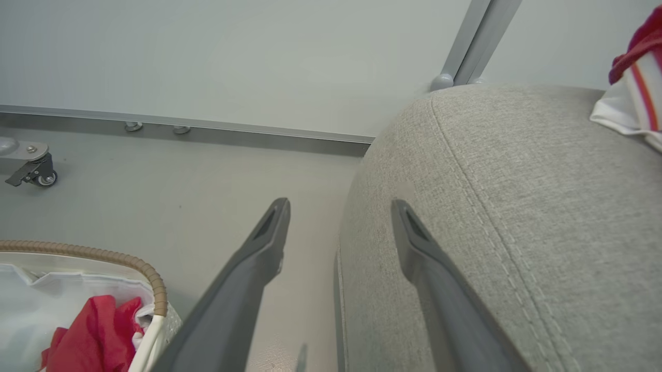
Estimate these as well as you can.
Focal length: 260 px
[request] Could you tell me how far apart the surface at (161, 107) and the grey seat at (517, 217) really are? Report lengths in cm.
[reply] ~60.2 centimeters
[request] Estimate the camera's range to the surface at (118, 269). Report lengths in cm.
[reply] ~26.8 centimeters
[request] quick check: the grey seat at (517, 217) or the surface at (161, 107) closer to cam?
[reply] the grey seat at (517, 217)
